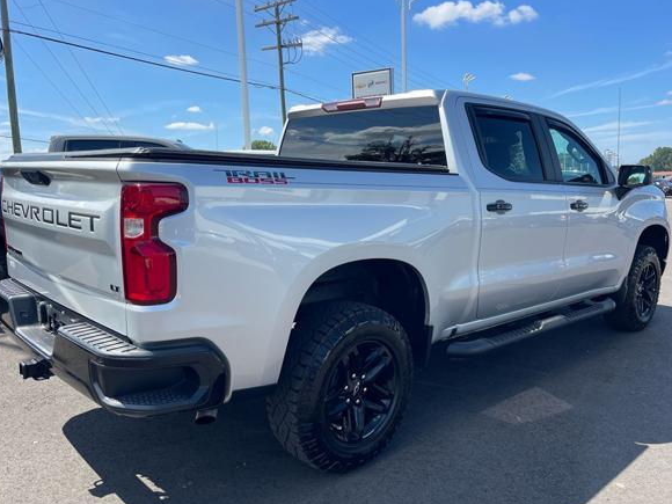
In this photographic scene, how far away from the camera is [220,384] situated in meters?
2.46

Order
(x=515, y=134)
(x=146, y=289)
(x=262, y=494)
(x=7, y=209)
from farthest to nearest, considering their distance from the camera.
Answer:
(x=515, y=134)
(x=7, y=209)
(x=262, y=494)
(x=146, y=289)

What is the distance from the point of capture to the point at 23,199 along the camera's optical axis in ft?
10.4

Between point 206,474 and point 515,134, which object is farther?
point 515,134

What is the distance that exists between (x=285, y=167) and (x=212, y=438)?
176 cm

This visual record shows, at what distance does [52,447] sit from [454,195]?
2.75 metres

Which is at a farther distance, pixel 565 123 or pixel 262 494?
pixel 565 123

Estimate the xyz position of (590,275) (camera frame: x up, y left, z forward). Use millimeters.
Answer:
(-193, -2115, 4779)

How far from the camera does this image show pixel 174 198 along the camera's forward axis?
7.41 ft

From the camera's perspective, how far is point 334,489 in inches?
113

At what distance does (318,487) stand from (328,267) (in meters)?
1.12

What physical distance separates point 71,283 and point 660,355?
4.76m

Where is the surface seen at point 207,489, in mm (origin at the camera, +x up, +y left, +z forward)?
(-1180, 636, 2857)

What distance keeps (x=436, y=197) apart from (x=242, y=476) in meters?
1.85

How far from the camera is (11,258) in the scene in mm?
3482

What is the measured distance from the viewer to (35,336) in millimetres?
2998

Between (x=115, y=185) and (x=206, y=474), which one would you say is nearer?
(x=115, y=185)

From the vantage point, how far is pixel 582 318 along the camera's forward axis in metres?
4.57

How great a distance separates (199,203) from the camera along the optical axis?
7.55 ft

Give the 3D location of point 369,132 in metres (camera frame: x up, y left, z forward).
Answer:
(0.85, -0.24, 4.10)

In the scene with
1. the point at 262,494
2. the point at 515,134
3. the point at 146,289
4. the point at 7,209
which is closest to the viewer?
the point at 146,289

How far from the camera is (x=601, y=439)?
134 inches

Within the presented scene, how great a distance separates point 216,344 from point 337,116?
2412 millimetres
